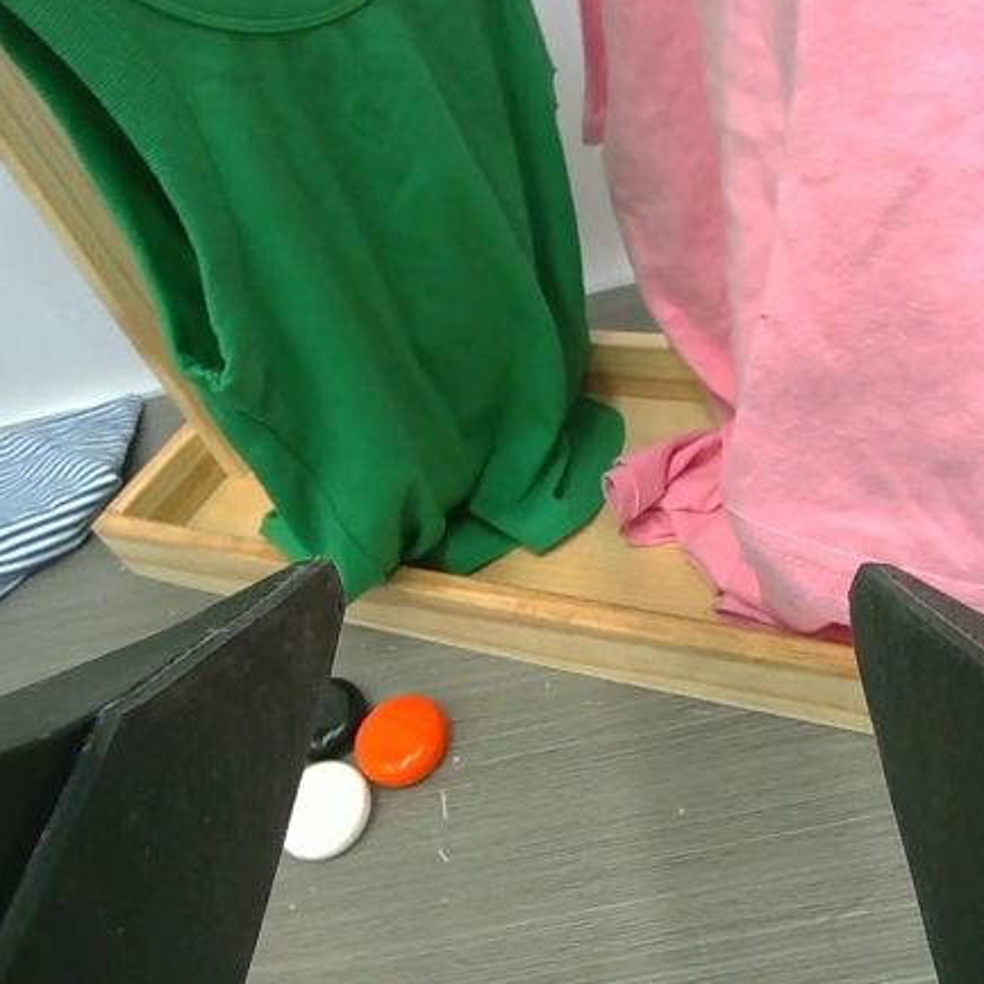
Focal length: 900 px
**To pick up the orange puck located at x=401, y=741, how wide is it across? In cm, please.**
About 4.8 cm.

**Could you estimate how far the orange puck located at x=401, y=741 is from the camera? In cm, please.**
About 46.3 cm.

